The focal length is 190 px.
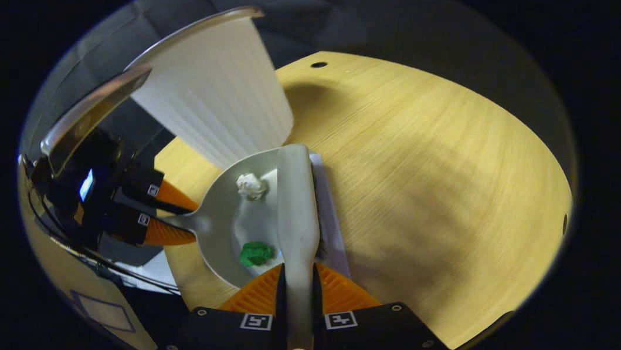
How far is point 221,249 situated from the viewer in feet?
0.67

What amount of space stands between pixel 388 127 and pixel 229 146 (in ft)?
0.81

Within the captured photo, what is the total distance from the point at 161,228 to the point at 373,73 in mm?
522

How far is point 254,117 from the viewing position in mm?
239

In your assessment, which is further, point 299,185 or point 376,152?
point 376,152

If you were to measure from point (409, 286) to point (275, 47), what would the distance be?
0.85 metres

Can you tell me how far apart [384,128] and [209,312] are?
0.32 meters

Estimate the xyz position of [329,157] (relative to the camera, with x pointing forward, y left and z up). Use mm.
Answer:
(273, -28, 29)

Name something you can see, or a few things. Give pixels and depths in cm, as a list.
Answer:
- green ball [256, 253]: 19.8 cm
- dustpan [221, 224]: 22.5 cm
- desktop [443, 189]: 20.8 cm
- bin [214, 101]: 18.8 cm
- small white broom [297, 201]: 14.8 cm
- white ball [251, 185]: 24.0 cm

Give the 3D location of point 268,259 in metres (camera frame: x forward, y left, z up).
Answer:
(0.203, 0.049, -0.115)

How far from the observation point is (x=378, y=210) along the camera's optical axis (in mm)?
217

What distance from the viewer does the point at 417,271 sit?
0.16m

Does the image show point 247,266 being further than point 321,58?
No

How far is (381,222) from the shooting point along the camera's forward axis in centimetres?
20.9

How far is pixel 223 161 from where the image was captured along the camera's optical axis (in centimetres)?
27.1

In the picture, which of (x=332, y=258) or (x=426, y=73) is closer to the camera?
(x=332, y=258)

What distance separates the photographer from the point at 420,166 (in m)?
0.23

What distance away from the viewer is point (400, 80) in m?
0.34
